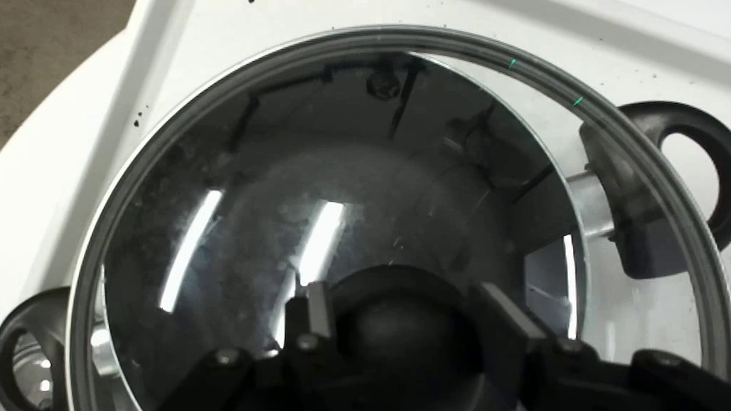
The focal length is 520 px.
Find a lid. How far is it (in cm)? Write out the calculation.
Location: (395, 148)
Edges: (78, 273), (680, 182)
Apparent size = √((680 − 78)² + (273 − 182)²) = 609 px
Physical size ≈ 23.5 cm
Distance from the camera = focal length × physical size ÷ apparent size = 520 × 23.5 ÷ 609 = 20.1 cm
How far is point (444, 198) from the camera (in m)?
0.217
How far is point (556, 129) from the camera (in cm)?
30.5
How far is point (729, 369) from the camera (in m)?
0.192
